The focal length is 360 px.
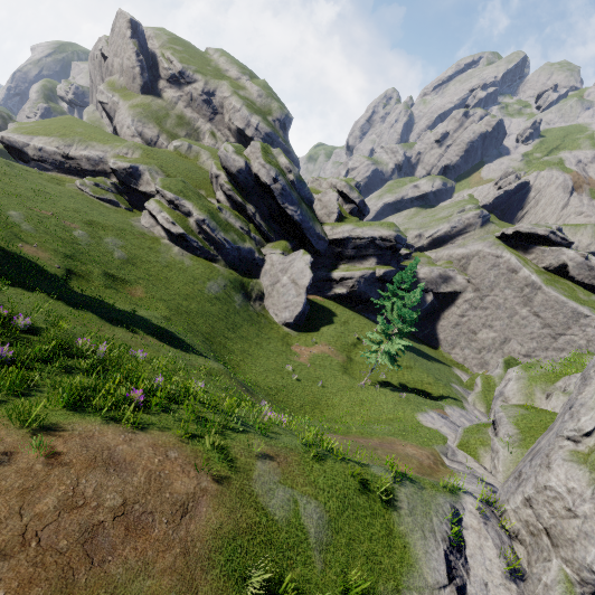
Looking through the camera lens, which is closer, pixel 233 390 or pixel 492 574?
pixel 492 574

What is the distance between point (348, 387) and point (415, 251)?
1579 inches

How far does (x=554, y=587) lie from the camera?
1036cm

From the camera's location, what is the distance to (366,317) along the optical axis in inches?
2058

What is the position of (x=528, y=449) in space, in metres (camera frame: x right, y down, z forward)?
(12.75, 8.34, 19.97)

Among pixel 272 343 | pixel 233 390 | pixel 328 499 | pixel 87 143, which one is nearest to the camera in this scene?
pixel 328 499

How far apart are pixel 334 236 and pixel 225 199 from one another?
51.1 feet

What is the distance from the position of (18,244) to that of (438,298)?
53820 millimetres

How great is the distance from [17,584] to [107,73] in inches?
3371

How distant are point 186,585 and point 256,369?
24033 mm

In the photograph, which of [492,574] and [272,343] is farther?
[272,343]

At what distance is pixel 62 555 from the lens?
6359mm

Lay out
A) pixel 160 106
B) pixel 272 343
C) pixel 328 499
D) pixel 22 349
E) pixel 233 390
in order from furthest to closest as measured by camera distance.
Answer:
1. pixel 160 106
2. pixel 272 343
3. pixel 233 390
4. pixel 22 349
5. pixel 328 499

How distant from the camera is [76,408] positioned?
385 inches

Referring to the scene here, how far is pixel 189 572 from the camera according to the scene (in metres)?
7.35

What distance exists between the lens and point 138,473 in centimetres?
821

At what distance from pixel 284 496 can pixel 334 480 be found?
2122mm

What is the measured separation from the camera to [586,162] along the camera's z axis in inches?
3087

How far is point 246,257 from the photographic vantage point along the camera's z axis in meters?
44.5

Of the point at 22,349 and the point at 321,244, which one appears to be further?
the point at 321,244

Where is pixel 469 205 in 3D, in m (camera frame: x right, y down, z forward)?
(33.64, -18.20, 69.79)

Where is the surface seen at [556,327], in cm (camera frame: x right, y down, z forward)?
(3208, 360, 4448)

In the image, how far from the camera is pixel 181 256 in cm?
3843
